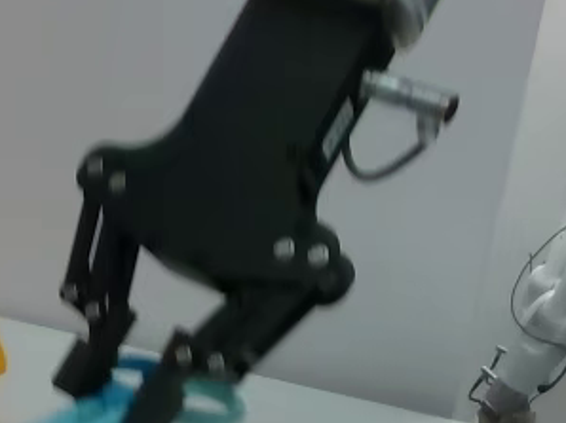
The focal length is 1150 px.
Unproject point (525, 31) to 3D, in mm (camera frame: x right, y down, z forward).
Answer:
(148, -111, 755)

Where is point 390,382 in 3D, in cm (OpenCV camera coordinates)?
(7.2, 11.6, 79.1)

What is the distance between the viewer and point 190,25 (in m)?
0.773

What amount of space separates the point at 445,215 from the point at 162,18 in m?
0.227

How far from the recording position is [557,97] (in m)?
2.564

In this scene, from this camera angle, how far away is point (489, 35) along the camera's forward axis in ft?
2.485

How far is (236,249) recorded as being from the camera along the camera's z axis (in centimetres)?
33.5

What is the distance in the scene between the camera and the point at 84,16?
30.65 inches

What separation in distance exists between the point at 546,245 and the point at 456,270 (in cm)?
140.4

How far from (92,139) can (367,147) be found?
0.186 meters

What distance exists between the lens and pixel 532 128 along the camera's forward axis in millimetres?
2576

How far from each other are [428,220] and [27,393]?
0.290 meters

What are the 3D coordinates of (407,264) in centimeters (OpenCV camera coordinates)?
(8.2, 3.6, 78.0)

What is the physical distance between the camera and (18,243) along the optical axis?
0.803m

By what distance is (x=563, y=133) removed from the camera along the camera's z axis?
8.436 ft

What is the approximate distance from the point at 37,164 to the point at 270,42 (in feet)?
1.556

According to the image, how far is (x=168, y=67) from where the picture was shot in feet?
2.552

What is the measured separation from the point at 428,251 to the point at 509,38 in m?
0.142
